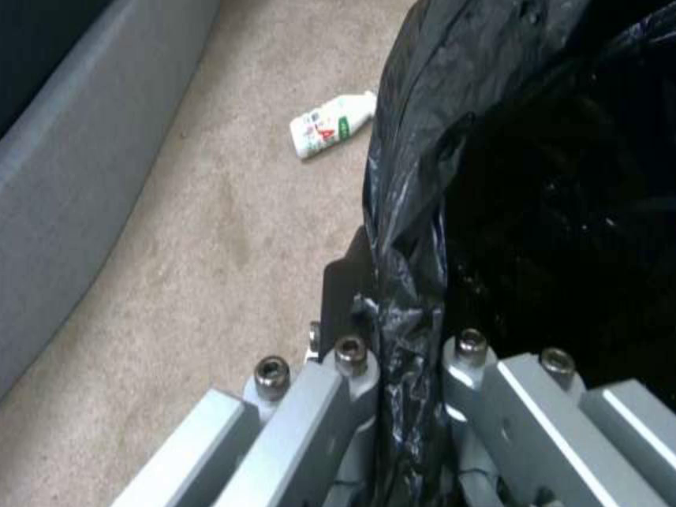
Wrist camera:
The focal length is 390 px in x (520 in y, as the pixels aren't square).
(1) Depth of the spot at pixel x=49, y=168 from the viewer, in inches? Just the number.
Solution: 18.5
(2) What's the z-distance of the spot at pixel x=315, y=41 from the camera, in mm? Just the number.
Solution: 764
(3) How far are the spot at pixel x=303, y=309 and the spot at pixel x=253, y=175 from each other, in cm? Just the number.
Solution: 21.3
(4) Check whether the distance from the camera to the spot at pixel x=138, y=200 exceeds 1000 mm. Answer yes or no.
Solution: no
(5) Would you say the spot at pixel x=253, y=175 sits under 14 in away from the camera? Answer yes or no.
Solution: no
